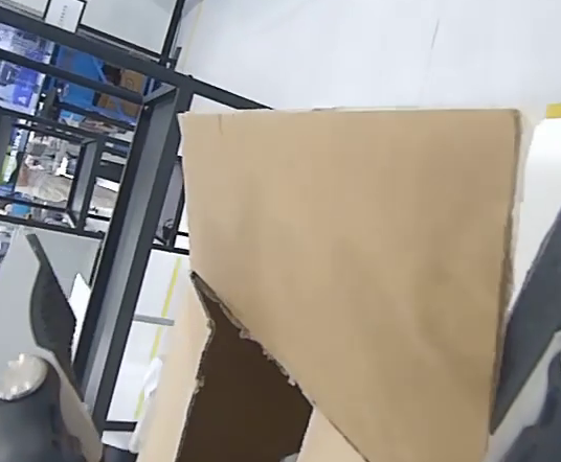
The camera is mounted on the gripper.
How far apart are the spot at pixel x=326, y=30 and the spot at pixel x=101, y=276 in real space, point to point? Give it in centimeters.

150.9 centimeters.

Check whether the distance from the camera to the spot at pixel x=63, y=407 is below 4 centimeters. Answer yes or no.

No.

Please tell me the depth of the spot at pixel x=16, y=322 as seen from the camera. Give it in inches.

3.7 inches.

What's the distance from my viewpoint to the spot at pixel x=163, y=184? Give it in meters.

0.848 meters.

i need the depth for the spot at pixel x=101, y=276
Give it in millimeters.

1059 millimeters.

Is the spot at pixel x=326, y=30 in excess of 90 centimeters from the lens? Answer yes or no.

Yes.

